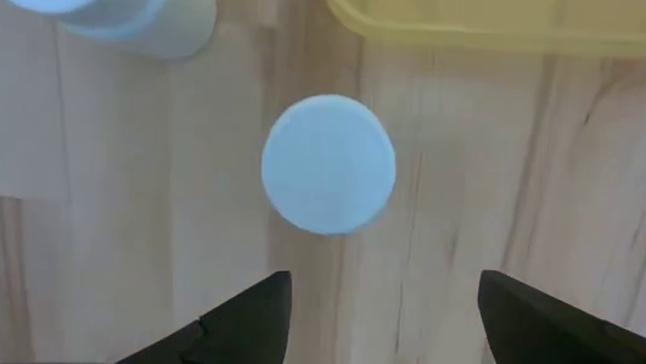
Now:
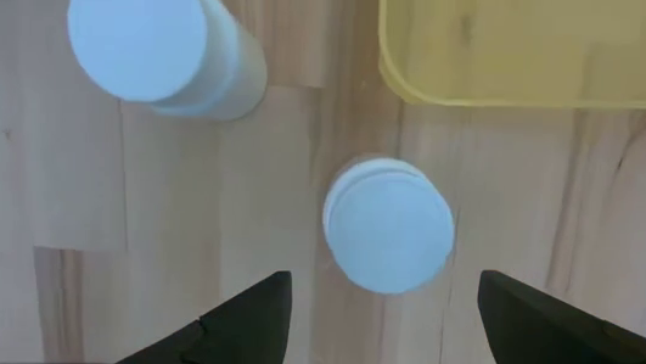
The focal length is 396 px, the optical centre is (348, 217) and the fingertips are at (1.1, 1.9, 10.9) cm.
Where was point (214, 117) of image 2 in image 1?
[156, 51]
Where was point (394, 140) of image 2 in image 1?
[353, 85]
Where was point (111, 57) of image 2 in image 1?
out of view
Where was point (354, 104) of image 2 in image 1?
[309, 43]
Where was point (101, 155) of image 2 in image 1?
[38, 92]
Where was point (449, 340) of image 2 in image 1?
[408, 295]
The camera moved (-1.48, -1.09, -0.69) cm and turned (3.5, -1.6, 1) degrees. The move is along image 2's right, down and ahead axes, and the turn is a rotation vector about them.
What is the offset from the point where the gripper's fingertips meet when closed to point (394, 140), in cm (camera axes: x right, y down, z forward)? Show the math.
Match in image 1: (353, 85)
Lens distortion: small
Corrected for the turn = (353, 85) rotated by (-3.5, 1.6, -1) degrees = (362, 111)
Parallax in x = 362 - 394 = -32 px
Pixels from centre = 362 - 348 = 14 px
Depth = (focal length * move right - pixels from centre * move ahead) / parallax = (396 * (-1.48) - 14 * (-0.69)) / (-32) = (-586.08 - (-9.66)) / (-32) = -576.42 / (-32) = 18.0 cm
Right of the camera = (x - centre x) * depth / focal length = (394 - 348) * 18.0 / 396 = 2.1 cm
Down from the camera = (y - centre y) * depth / focal length = (140 - 217) * 18.0 / 396 = -3.5 cm
Offset = (right, down, depth) - fingertips = (2.1, -3.5, 18.0) - (1.1, 1.9, 10.9) = (1.0, -5.4, 7.1) cm
Between the fingers? no
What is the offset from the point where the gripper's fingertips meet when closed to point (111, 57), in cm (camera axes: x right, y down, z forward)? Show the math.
Match in image 1: out of view, so can't triangulate
Depth ~ 10.1 cm
Right of the camera = (x - centre x) * depth / focal length = (111 - 348) * 10.1 / 396 = -6.0 cm
Down from the camera = (y - centre y) * depth / focal length = (57 - 217) * 10.1 / 396 = -4.1 cm
Offset = (right, down, depth) - fingertips = (-6.0, -4.1, 10.1) - (1.1, 1.9, 10.9) = (-7.1, -6.0, -0.8) cm
Between the fingers? no
